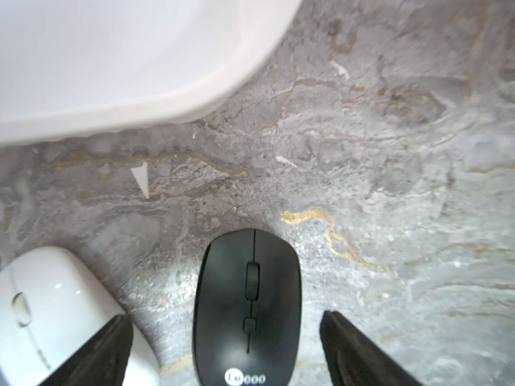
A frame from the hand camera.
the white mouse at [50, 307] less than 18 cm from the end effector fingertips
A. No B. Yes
B
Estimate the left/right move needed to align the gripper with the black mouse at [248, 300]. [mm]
Right by 11 mm.
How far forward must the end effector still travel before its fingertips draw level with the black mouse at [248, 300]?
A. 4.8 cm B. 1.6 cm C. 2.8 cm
B
